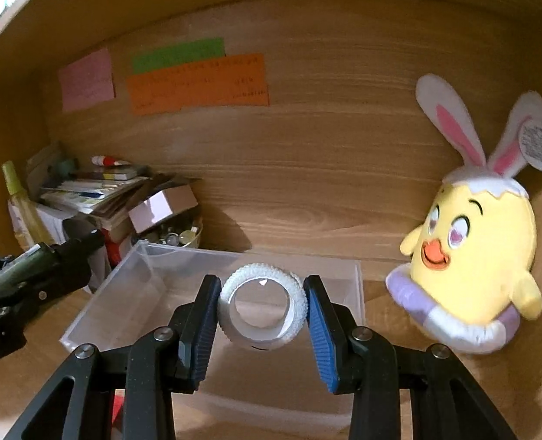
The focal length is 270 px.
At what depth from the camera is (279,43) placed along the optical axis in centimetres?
25.0

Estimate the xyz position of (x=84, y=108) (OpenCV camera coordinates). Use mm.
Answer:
(-315, -190, 345)

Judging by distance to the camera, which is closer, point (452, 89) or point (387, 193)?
point (452, 89)

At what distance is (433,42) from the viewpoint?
202mm

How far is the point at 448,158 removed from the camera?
0.264 meters

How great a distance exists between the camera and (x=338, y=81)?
0.851ft

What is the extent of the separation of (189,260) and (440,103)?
1.064 feet

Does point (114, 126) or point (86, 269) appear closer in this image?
point (86, 269)

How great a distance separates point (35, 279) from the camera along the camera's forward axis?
10.4 centimetres

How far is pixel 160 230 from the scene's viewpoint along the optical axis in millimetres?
344

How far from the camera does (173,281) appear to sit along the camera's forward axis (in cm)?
32.6

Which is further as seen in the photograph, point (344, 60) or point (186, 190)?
point (186, 190)

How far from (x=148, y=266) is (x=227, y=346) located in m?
0.143

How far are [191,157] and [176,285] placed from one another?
0.175 meters

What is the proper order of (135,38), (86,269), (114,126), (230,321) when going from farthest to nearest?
(114,126)
(135,38)
(86,269)
(230,321)

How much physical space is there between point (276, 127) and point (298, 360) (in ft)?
0.854

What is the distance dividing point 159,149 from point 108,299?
0.733ft

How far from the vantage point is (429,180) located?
11.28 inches

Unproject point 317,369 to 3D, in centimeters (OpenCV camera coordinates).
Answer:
(4.7, 14.8, 23.4)

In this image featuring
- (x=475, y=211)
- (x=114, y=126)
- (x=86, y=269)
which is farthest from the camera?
(x=114, y=126)

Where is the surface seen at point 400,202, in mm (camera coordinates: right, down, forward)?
(165, -22, 313)

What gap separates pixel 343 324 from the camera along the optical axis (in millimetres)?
86

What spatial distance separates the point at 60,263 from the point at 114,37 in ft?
1.111
